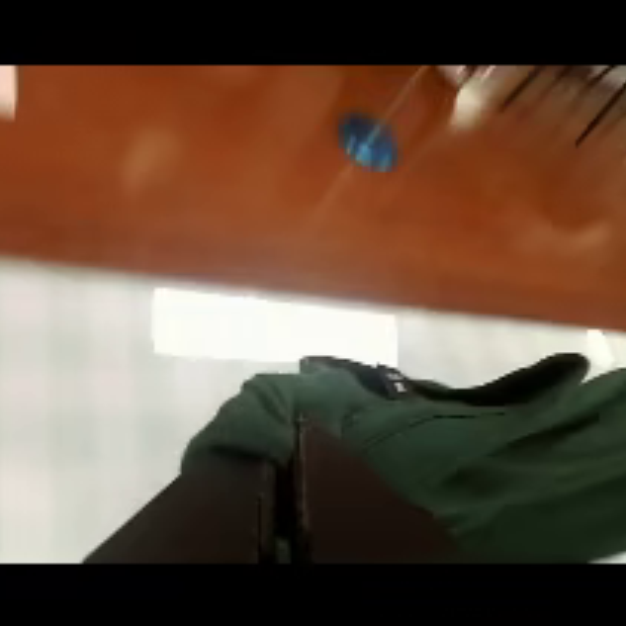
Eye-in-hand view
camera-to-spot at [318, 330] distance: 0.805 metres
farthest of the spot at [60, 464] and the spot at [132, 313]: The spot at [132, 313]
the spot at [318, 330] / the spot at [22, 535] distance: 0.382 metres
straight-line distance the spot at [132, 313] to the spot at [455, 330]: 0.434 metres
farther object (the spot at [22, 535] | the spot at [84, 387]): The spot at [84, 387]
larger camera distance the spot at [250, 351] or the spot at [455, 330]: The spot at [455, 330]
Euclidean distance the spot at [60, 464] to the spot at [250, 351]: 0.229 metres
